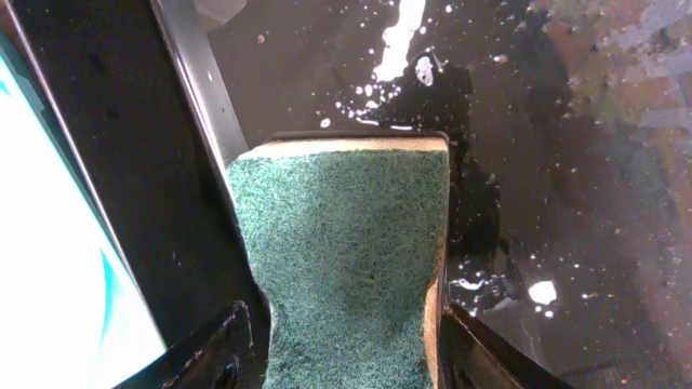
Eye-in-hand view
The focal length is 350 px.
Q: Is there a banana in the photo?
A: No, there is no banana in the photo.
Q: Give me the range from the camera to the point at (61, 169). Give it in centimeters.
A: Roughly 12.5 centimeters.
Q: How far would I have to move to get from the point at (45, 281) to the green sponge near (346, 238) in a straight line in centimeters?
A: Roughly 14.6 centimeters.
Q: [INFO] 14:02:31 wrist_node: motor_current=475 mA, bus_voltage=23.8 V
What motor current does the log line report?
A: 475 mA
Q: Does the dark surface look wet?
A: Yes, there are shiny droplets and wet patches on it.
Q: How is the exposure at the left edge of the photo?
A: Very bright and washed out
